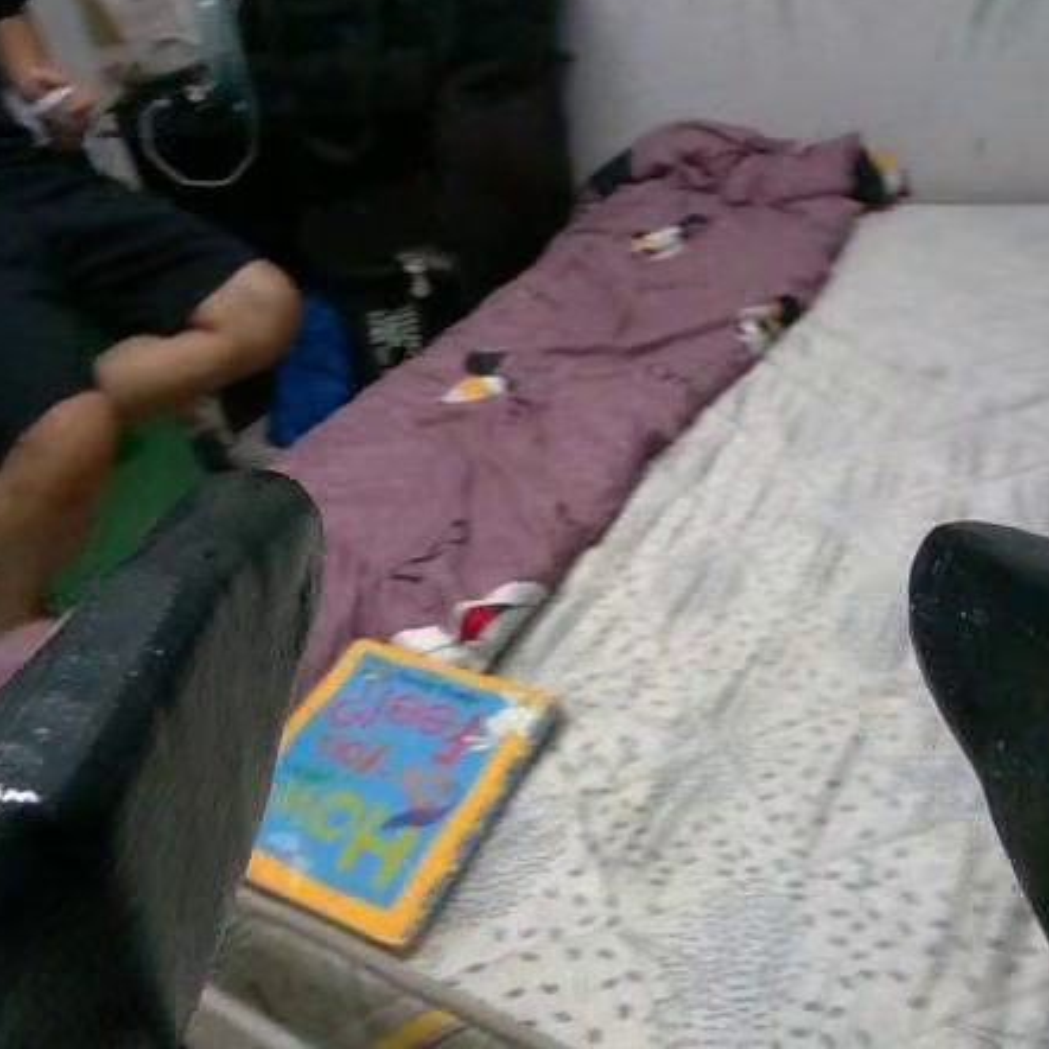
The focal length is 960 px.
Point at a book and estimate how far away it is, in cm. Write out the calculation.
Pixel: (404, 753)
Endpoints: (325, 915), (448, 668)
Apparent size = √((448 - 325)² + (915 - 668)²) = 276 px
True size ≈ 17.9 cm
Depth = focal length × true size / apparent size = 960 × 17.9 / 276 = 62.3 cm
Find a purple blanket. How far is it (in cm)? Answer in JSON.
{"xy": [485, 466], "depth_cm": 89.0}
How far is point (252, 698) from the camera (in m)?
0.083
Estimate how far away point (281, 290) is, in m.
1.247
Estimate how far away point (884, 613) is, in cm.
66.7
